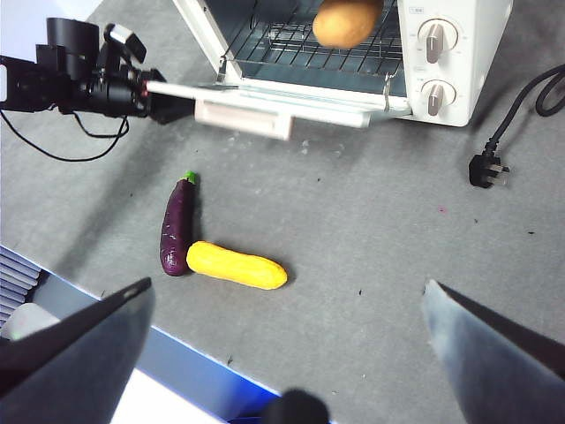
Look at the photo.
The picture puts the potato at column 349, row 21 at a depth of 38.1 cm.
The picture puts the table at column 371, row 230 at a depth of 47.1 cm.
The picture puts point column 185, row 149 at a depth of 63.9 cm.
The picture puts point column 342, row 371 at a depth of 40.5 cm.
